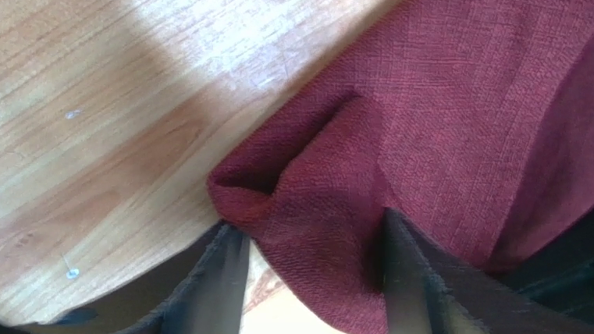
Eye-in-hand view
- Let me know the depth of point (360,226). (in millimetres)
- Maybe 150 mm.
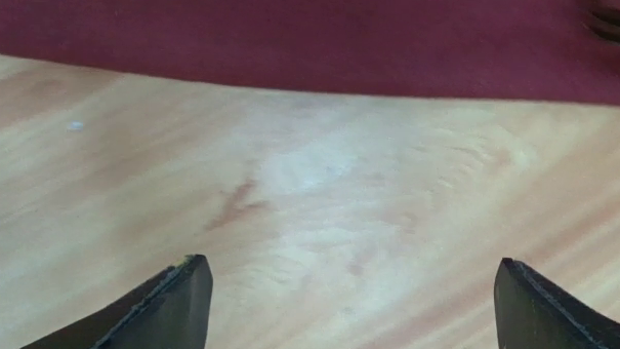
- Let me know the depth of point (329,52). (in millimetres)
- Maybe 246 mm.
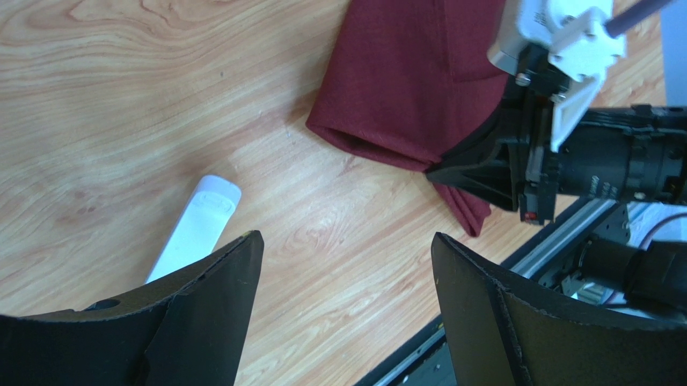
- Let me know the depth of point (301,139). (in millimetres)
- Maybe 283 mm.
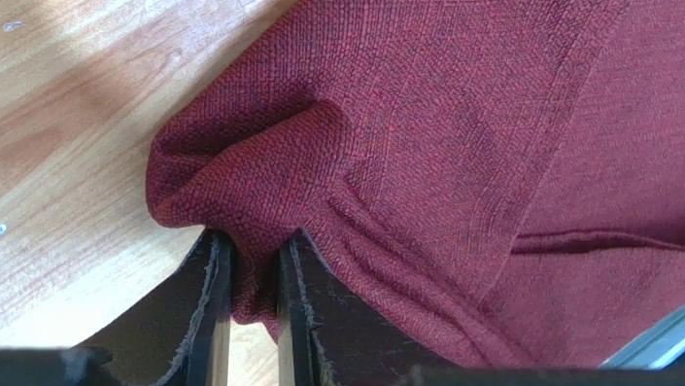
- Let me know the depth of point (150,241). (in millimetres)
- Maybe 149 mm.
